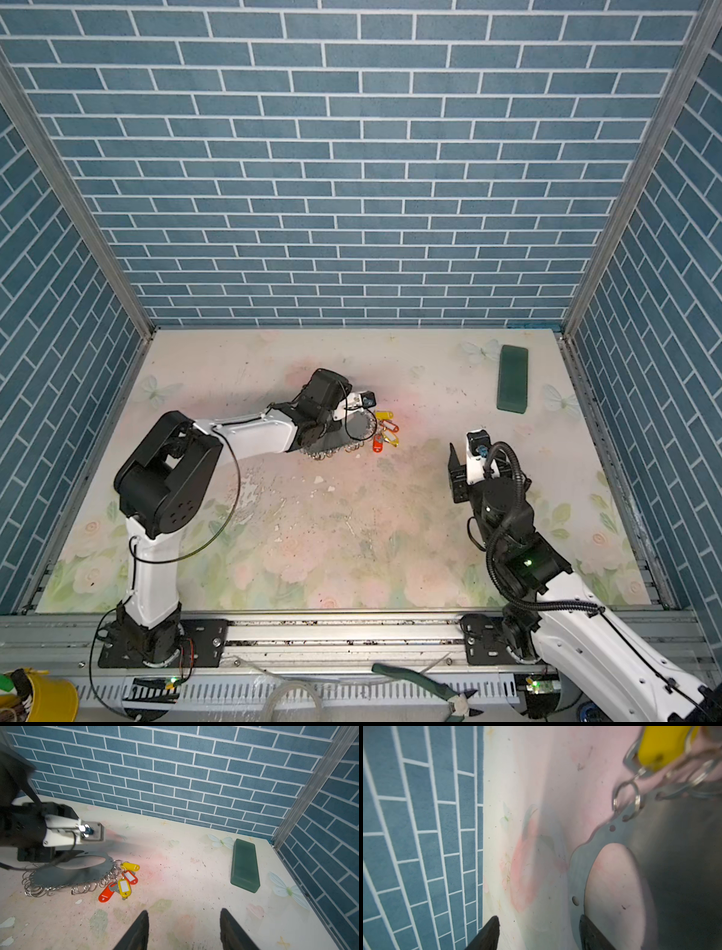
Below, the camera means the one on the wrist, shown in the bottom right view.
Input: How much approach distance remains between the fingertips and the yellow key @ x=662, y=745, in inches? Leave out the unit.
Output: 0.9
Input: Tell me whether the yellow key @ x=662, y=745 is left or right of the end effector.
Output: right
